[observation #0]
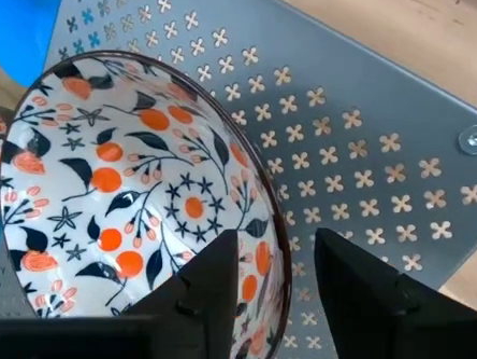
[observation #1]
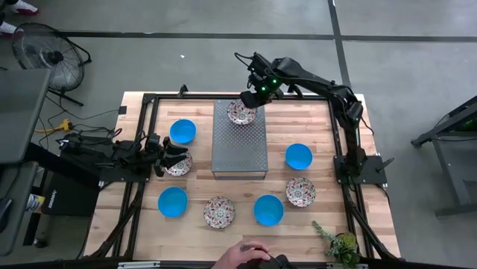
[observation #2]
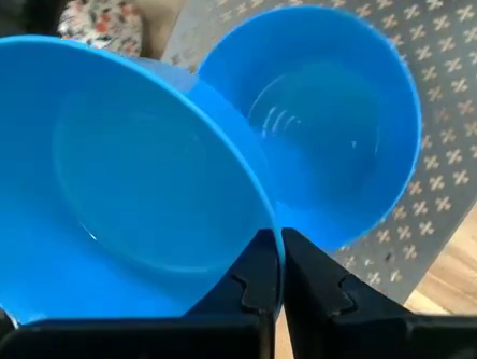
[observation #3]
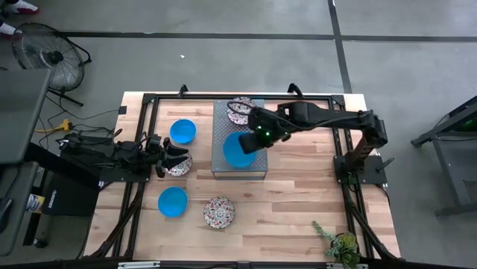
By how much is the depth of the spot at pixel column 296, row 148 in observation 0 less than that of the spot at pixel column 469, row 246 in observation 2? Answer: 0.158 meters
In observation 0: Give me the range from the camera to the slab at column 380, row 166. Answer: 0.126 meters
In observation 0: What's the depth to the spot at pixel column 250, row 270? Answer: 0.116 meters
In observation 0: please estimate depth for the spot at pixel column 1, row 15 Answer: 0.345 meters
